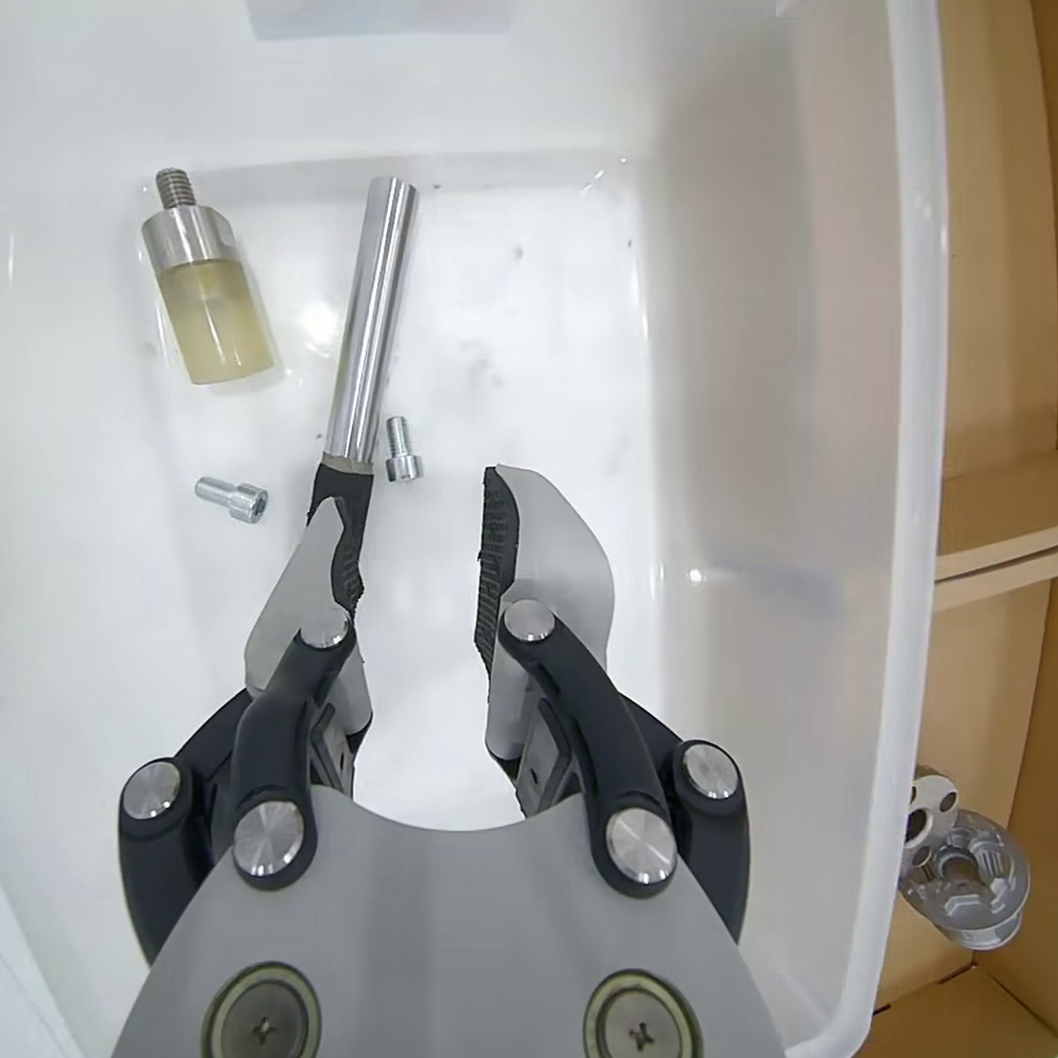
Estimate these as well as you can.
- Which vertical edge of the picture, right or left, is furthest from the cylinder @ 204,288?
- right
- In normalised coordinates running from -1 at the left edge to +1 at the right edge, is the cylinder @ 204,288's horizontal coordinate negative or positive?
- negative
